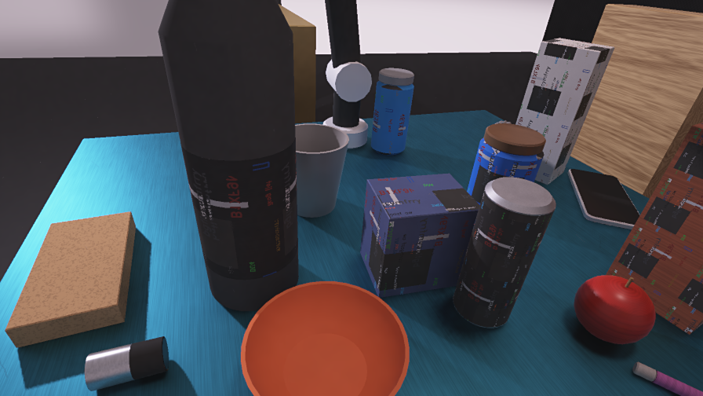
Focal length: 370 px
Weighing the cup at pixel x=318, y=167 against point x=268, y=159 for camera distance, the nearer is point x=268, y=159.
In this image, the depth of the box at pixel x=76, y=280 is roughly 333 mm.
Going straight from the cup at pixel x=318, y=167 to the box at pixel x=76, y=280 covers 253 mm.
